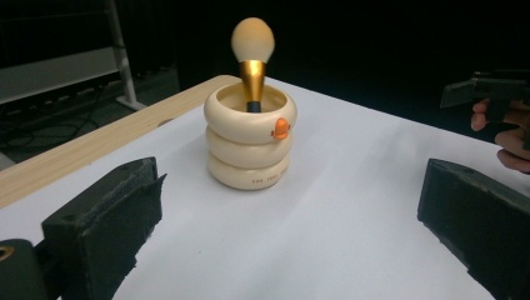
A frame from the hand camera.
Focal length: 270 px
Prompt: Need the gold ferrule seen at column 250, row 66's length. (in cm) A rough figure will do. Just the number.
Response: 5

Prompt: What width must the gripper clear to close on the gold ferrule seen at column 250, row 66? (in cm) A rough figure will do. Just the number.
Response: 2

